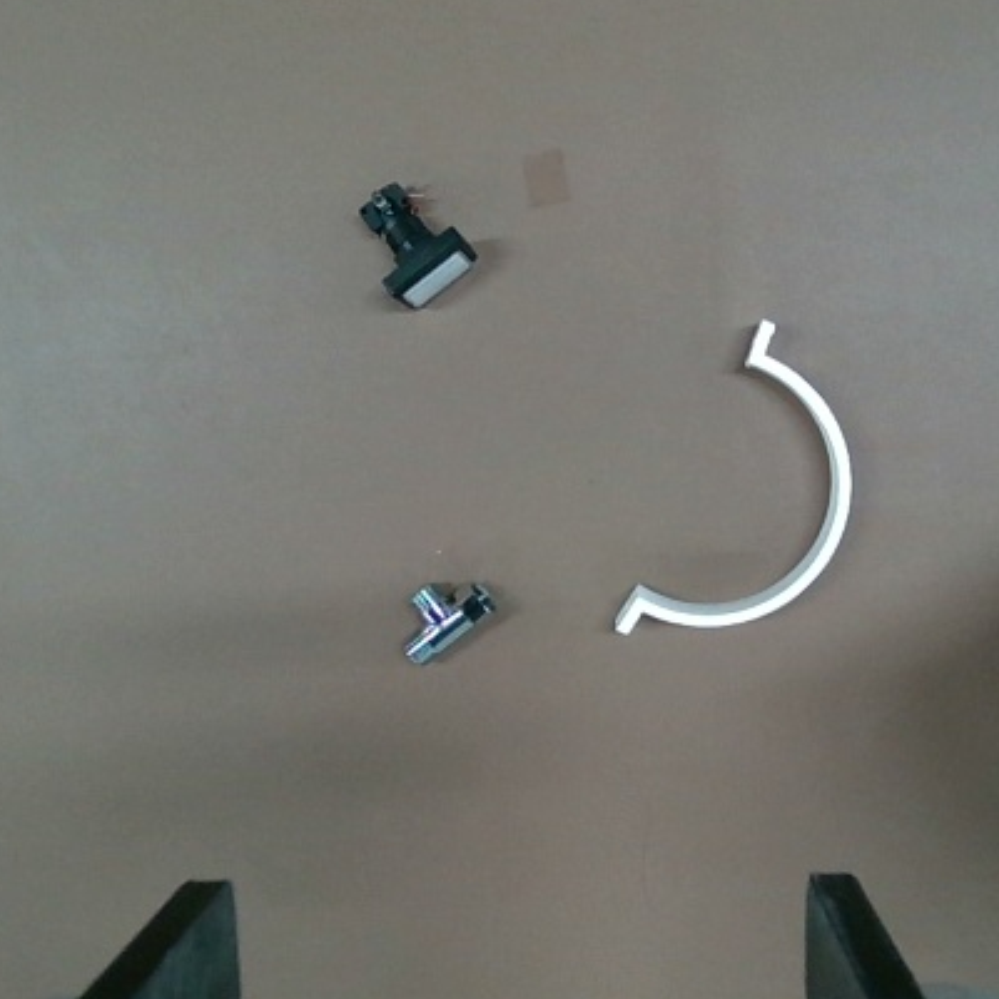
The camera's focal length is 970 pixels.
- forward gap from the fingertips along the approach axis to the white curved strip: 39.6 cm
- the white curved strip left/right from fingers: right: 4.2 cm
